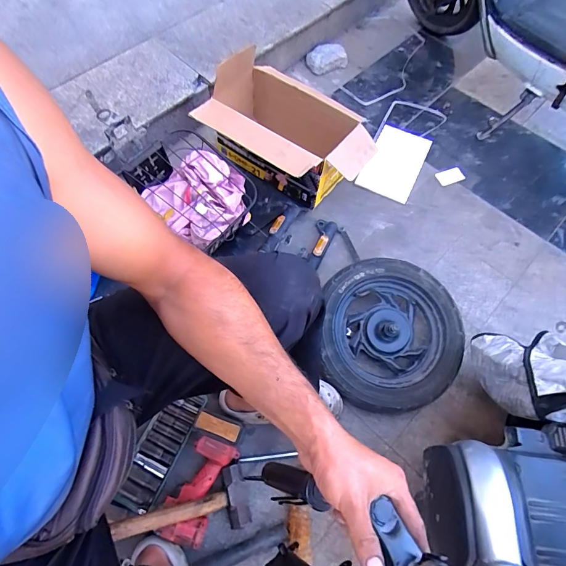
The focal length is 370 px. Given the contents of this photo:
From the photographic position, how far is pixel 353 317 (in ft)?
3.054

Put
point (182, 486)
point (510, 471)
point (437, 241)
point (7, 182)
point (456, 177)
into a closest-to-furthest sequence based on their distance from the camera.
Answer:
point (7, 182) → point (510, 471) → point (182, 486) → point (437, 241) → point (456, 177)

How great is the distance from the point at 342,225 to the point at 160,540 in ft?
2.961

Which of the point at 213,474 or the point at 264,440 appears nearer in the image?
the point at 213,474

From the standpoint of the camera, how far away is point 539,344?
2.416 ft

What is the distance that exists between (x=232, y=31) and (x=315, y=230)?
2.509ft

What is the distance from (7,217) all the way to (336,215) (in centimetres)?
102.6

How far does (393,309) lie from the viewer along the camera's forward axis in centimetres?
93.5

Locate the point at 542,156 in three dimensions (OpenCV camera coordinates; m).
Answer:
(0.929, -0.452, 1.317)

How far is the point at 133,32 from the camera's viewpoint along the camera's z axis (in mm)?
1261

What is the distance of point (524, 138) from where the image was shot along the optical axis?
4.472ft

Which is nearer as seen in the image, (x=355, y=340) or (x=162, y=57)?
(x=355, y=340)

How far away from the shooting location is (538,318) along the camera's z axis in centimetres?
102.7

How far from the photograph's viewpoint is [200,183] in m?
0.957

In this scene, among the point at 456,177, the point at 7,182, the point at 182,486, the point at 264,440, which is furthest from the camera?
the point at 456,177

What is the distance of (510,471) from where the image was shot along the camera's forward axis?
0.435 m

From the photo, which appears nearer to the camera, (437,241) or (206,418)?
(206,418)

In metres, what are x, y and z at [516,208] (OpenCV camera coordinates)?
(0.804, -0.258, 1.265)

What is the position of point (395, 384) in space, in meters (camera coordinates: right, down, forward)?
(0.265, 0.239, 0.867)

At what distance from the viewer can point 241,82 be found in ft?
3.619

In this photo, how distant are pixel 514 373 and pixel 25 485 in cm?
71.6

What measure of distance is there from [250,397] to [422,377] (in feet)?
1.989

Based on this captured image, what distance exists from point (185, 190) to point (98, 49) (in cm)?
73.3
